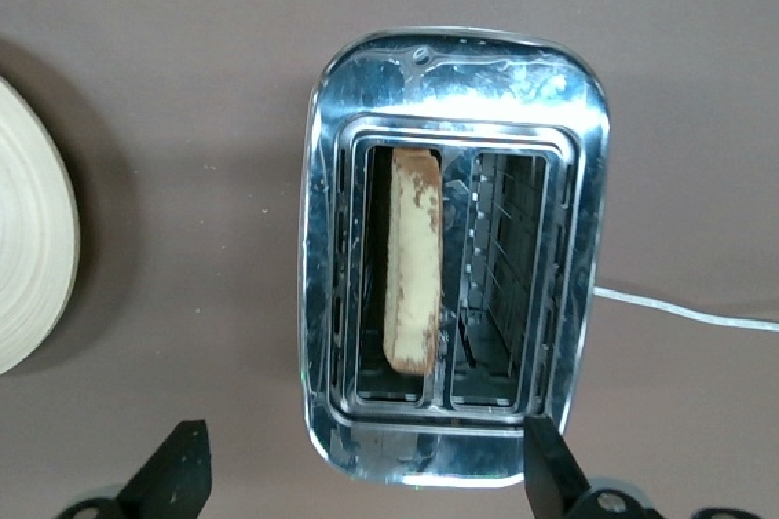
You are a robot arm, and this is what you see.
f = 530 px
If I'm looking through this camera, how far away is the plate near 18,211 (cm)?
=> It's roughly 42.4cm from the lens.
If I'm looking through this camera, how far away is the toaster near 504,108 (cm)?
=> It's roughly 25.2cm from the lens.
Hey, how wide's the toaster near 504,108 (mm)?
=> Around 152mm across.
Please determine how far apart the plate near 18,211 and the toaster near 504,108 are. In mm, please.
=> About 398mm, straight-line.
